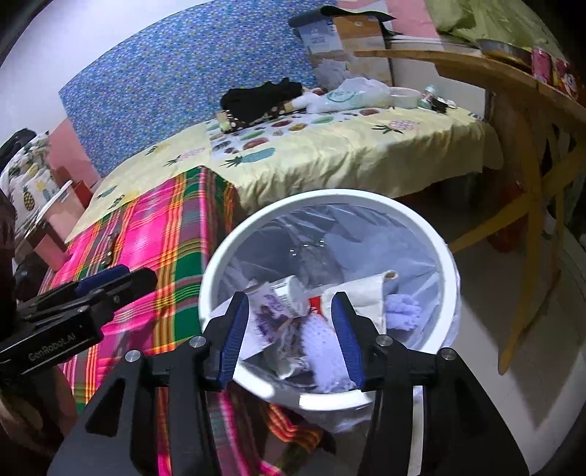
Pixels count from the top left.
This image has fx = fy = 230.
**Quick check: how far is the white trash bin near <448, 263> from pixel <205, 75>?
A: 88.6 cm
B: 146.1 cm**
B

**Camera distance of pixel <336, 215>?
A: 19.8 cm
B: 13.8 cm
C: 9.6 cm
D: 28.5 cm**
D

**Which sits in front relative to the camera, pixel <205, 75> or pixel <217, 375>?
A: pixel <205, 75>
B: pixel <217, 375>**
B

